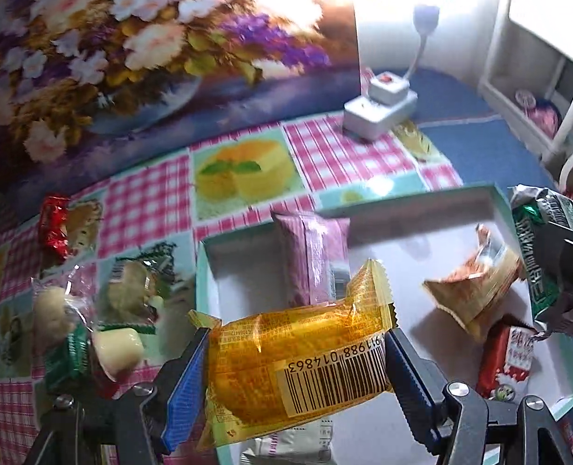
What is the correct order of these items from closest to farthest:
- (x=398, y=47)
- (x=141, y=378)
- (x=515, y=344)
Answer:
(x=515, y=344) → (x=141, y=378) → (x=398, y=47)

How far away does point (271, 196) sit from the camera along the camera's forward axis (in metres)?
0.289

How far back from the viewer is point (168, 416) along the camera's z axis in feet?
0.197

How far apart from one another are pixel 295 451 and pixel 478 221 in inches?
10.47

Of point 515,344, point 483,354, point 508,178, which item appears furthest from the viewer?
point 508,178

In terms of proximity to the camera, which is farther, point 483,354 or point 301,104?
point 301,104

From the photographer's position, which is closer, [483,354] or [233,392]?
[233,392]

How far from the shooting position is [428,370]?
75 millimetres

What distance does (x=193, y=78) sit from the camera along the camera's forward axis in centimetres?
29.9

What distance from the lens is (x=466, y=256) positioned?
0.227 m

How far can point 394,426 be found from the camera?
0.160m

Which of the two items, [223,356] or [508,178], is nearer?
[223,356]

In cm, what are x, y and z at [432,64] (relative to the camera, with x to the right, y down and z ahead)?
(27.6, -33.7, 43.3)

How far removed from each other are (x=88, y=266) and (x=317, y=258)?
0.261 m

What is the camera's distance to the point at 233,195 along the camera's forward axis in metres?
0.296

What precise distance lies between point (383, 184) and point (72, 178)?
16.54 inches

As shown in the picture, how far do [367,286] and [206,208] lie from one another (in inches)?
8.13

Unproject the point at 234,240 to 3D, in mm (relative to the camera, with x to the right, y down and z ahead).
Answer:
(-44, 7, 239)

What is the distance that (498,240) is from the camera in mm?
191

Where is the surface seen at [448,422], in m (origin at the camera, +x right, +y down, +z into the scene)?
(0.044, 0.051, 0.056)

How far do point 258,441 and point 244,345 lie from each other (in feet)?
0.356

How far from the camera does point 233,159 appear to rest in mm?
328

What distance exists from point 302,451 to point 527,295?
0.242m
